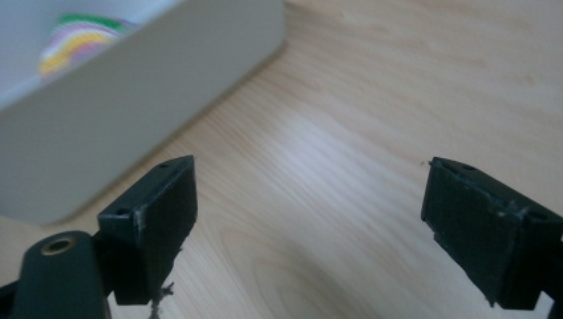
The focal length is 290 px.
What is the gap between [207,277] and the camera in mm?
170

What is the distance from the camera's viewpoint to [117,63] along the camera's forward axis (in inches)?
6.44

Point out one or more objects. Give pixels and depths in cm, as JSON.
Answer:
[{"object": "bin wall", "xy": [133, 120], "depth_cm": 19.3}, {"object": "cloth", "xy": [80, 40], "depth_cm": 24.5}]

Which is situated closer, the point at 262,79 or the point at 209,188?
the point at 209,188

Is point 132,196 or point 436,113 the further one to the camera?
point 436,113

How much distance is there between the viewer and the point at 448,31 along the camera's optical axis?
25.2 cm

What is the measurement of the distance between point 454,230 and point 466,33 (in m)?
0.239

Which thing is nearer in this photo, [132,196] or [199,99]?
[132,196]

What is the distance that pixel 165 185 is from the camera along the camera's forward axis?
0.250 feet

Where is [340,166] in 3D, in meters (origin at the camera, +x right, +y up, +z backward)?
(0.040, -0.005, -0.196)

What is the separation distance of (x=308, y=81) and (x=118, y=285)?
211 millimetres

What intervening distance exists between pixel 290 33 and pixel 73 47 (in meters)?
0.194

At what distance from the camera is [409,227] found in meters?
0.167

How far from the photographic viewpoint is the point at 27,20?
270 millimetres

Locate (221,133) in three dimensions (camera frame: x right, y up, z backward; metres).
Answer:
(-0.047, 0.020, -0.229)

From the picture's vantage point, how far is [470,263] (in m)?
0.074

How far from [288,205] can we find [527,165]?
149mm

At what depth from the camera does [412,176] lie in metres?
0.184
